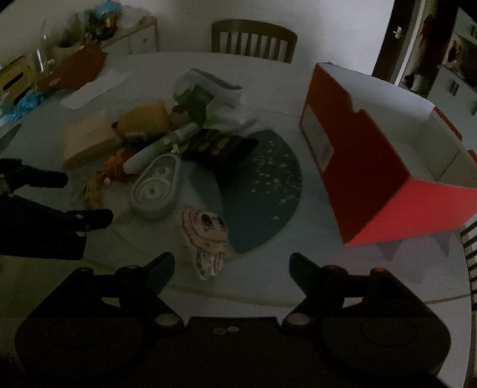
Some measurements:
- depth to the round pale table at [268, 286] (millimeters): 182
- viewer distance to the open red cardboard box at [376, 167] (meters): 0.156
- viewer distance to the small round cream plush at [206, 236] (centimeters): 16.8
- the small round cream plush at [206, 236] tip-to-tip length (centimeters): 5.4
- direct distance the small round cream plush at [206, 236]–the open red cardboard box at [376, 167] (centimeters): 15.0
